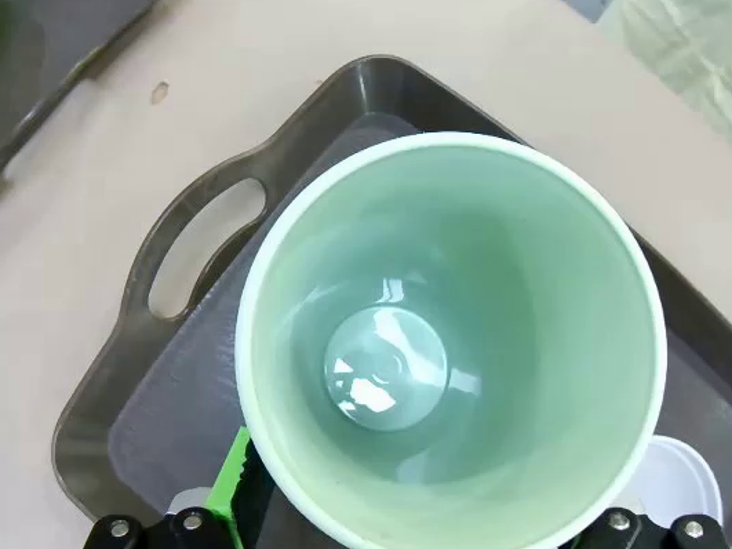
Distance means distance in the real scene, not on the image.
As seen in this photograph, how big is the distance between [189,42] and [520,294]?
268 mm

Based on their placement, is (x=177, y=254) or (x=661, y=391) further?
(x=177, y=254)

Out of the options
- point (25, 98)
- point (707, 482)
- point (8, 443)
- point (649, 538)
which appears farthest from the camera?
point (25, 98)

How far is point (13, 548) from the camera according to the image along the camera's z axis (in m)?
0.214

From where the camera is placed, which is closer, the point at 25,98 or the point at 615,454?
the point at 615,454

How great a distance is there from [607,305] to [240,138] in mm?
228

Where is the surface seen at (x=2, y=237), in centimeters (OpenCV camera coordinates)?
(-22.4, -2.5, 25.3)

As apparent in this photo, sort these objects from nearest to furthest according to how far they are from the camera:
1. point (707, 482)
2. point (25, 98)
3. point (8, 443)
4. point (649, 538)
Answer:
point (649, 538)
point (707, 482)
point (8, 443)
point (25, 98)

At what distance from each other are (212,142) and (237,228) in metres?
0.055

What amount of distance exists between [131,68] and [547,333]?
0.292 metres

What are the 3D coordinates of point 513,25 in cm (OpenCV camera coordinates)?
(9.8, -17.1, 30.5)

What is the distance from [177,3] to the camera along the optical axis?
0.962 ft

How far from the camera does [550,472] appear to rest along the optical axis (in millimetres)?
100

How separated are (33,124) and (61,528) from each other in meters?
0.242

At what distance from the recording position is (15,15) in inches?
11.18

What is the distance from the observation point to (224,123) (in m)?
0.275

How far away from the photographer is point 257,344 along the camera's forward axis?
8.8 centimetres

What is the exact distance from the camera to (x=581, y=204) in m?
0.097

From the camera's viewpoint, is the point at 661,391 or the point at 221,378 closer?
the point at 661,391

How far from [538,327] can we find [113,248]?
227 millimetres

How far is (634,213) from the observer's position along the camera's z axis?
0.925 feet

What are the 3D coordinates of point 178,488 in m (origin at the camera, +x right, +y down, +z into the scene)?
(-0.097, 0.108, 0.230)

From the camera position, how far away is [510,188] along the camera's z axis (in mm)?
106
